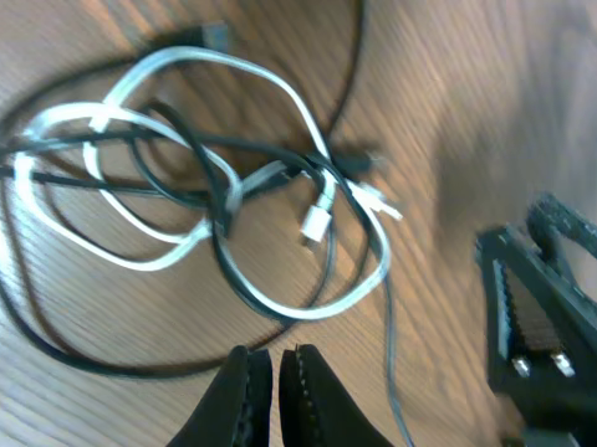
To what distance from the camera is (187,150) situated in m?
0.202

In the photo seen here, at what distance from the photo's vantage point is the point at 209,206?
0.215 metres

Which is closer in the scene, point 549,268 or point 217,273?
point 549,268

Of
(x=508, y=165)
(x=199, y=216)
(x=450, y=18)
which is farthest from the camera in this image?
(x=508, y=165)

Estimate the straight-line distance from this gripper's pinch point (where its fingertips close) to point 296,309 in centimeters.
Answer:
16.6

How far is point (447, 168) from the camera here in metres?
0.287

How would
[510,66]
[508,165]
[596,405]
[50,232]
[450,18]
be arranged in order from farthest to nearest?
[508,165]
[510,66]
[450,18]
[50,232]
[596,405]

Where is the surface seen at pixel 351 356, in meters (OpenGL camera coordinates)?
(0.037, -0.096, -0.291)

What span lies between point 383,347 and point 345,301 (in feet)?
0.190

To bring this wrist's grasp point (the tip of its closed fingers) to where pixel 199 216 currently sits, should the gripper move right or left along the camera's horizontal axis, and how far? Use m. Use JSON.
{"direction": "left", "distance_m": 0.046}

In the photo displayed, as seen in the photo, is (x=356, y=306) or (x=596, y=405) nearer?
(x=596, y=405)

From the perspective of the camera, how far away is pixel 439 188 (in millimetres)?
289

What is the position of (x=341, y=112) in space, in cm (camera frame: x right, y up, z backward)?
(2.4, 6.5, -23.8)

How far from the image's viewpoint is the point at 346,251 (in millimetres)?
265

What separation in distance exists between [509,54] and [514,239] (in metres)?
0.165

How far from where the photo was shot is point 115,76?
0.179 meters

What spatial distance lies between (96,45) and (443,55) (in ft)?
0.667

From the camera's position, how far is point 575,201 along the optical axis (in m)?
0.366

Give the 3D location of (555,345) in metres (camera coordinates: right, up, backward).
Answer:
(0.108, -0.052, -0.177)

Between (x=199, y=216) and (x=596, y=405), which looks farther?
(x=199, y=216)

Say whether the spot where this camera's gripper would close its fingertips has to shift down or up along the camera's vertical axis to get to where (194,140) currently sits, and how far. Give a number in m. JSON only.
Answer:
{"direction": "up", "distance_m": 0.076}

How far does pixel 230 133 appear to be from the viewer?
0.210 meters

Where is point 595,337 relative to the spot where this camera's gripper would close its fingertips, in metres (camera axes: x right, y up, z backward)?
(0.120, -0.009, -0.065)

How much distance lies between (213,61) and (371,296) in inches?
7.21

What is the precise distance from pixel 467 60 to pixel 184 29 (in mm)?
184

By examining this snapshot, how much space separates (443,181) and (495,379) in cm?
13.7

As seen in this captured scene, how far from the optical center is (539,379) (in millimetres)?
180
